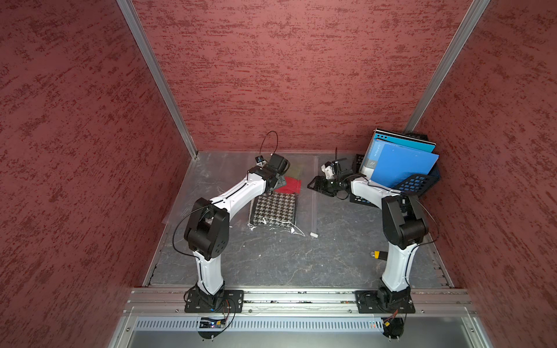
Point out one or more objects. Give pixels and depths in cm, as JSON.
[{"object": "teal notebook", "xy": [386, 136], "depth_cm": 87.6}]
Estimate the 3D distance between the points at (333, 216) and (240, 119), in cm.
66.9
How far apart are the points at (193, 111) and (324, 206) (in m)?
0.805
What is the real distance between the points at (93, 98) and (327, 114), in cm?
89.2
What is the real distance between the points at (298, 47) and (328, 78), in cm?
18.4
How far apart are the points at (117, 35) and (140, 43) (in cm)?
9.8
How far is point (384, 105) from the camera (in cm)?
102.5
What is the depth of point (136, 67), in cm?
79.3
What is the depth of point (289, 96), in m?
0.979
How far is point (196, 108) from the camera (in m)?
1.045
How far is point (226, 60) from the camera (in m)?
0.861
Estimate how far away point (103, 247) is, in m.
0.652
